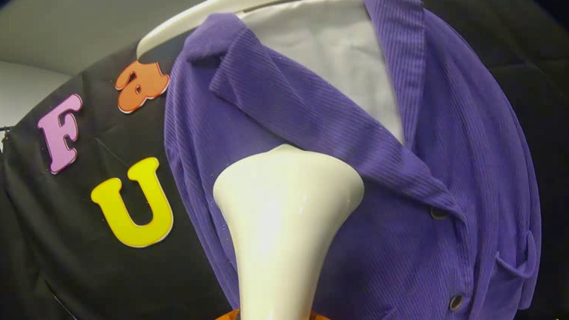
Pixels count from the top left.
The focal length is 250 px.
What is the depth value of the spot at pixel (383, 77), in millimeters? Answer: 199 mm
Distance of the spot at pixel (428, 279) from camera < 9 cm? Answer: no
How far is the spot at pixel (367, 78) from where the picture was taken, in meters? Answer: 0.202 m
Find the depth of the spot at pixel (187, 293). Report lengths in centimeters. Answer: 68.5 cm
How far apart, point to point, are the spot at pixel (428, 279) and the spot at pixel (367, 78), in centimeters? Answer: 22.1 cm
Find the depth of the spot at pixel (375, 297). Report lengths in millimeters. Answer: 186 mm
